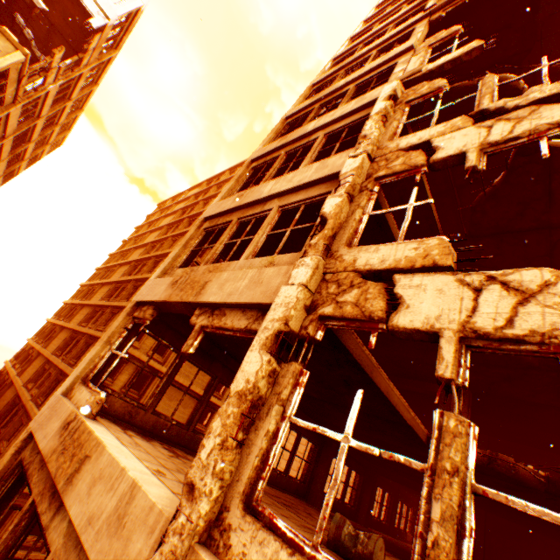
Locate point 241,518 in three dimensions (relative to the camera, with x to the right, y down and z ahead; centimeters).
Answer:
(-31, 192, 225)

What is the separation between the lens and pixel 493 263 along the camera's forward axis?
921cm

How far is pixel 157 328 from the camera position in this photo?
7.07 metres

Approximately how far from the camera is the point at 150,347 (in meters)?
22.8

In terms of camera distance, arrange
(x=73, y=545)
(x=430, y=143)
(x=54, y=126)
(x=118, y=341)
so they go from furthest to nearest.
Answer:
(x=54, y=126)
(x=118, y=341)
(x=430, y=143)
(x=73, y=545)

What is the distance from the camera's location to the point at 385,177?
4488mm

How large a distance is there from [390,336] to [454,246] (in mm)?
3677

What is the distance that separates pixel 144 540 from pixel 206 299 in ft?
9.93

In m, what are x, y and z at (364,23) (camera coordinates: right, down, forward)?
(5.15, -15.65, 17.06)

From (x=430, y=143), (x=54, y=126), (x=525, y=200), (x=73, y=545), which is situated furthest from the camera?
(x=54, y=126)

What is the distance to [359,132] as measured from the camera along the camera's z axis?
7711 millimetres

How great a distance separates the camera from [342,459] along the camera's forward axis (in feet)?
7.22

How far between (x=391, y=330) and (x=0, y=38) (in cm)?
2079

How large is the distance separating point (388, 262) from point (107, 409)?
6611 mm

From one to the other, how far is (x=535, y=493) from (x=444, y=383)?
806 centimetres

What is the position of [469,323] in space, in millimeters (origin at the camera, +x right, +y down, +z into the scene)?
(1542, 353, 2279)

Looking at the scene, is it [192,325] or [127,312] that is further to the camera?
[127,312]

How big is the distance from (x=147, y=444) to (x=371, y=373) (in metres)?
4.57

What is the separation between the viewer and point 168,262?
289 inches

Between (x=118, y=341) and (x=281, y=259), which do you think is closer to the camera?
(x=281, y=259)

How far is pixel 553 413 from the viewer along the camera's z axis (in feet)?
30.3

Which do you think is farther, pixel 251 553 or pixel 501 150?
pixel 501 150

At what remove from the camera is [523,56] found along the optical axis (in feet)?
31.2
